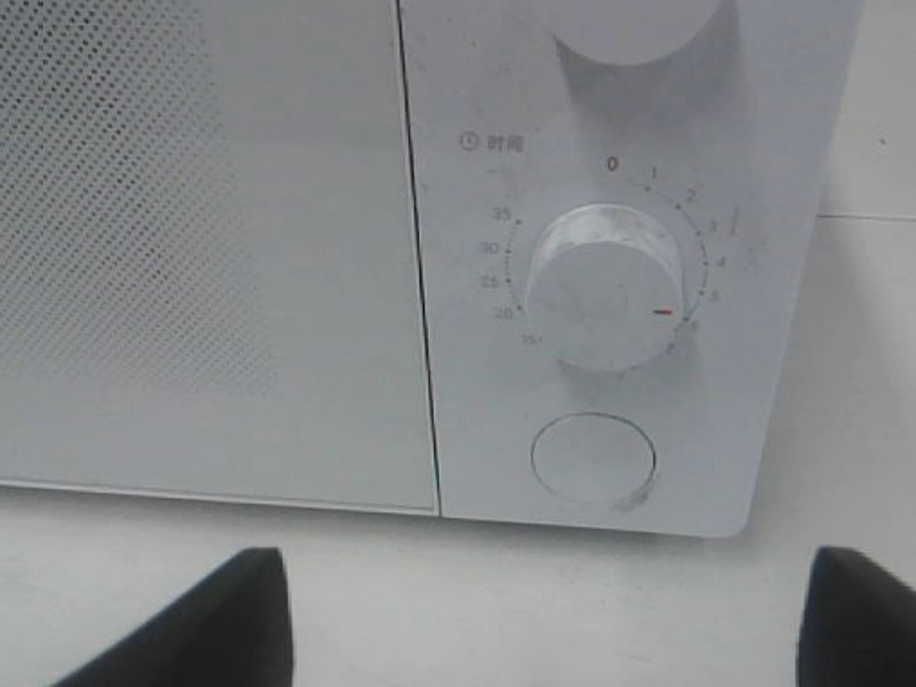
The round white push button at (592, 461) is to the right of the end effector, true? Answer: Yes.
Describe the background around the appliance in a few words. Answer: A plain, pale whitish surface.
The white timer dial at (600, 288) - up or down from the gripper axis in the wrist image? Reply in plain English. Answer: In my own camera frame, to point at the white timer dial at (600, 288) I have to go up.
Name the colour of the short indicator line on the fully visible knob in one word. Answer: Red
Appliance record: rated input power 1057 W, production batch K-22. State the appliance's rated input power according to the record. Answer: 1057 W
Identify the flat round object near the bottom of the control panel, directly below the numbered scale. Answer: It is a round push button.
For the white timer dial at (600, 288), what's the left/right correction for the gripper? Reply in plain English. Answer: The TCP must translate sideways to align with the white timer dial at (600, 288), by 1.5 centimeters right.
